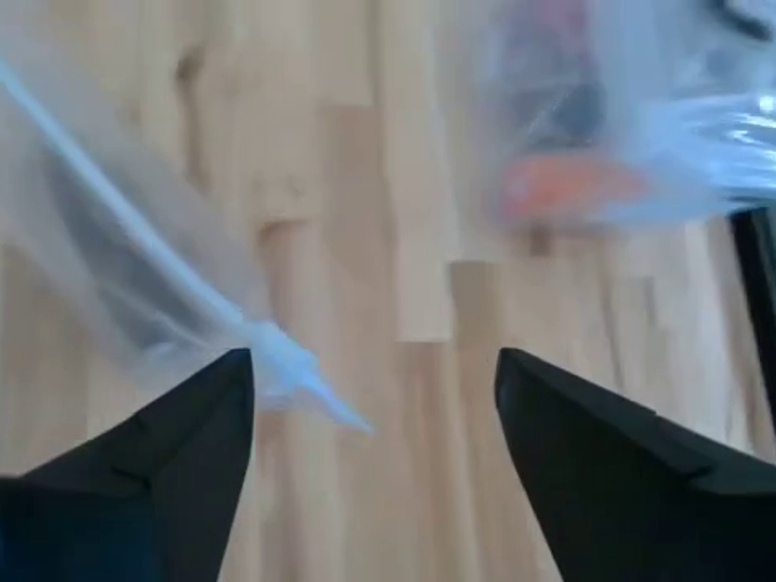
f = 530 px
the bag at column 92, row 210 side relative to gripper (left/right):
left
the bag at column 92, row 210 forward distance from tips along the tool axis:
195 mm
